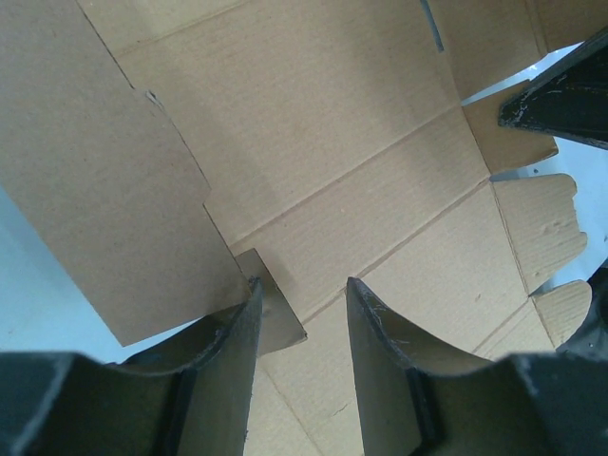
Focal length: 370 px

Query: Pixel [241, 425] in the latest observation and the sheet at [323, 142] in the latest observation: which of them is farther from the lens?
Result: The sheet at [323, 142] in the latest observation is more distant.
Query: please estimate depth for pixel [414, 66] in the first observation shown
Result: Estimated at 19.1 cm.
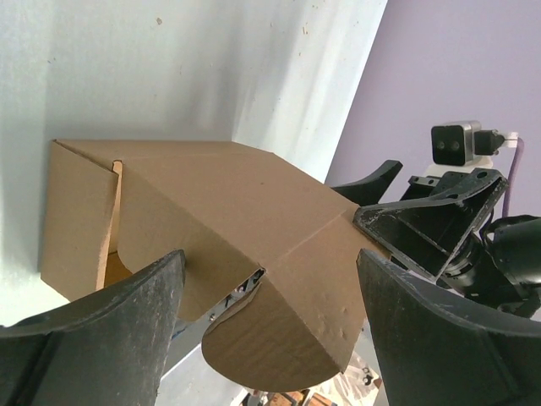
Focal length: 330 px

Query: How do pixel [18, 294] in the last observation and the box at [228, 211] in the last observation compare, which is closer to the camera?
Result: The box at [228, 211] in the last observation is the nearer one.
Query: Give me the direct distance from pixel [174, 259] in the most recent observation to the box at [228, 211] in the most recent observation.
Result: Roughly 3.5 cm.
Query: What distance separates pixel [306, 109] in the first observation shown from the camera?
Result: The camera is 16.9 cm from pixel [306, 109] in the first observation shown.
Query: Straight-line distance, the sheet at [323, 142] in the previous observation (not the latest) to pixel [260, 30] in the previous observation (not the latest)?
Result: The distance is about 5.5 cm.
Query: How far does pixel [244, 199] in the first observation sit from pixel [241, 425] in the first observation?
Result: Around 8.9 cm.
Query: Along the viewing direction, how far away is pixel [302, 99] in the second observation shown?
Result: 43.7 cm.
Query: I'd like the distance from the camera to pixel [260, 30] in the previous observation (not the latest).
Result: Pixel [260, 30] in the previous observation (not the latest) sits about 15.6 cm away.
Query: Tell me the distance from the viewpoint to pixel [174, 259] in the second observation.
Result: 13.4 cm, roughly.
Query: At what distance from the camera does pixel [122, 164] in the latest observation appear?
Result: About 16.2 cm.
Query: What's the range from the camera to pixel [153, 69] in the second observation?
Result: Somewhere near 21.1 cm.
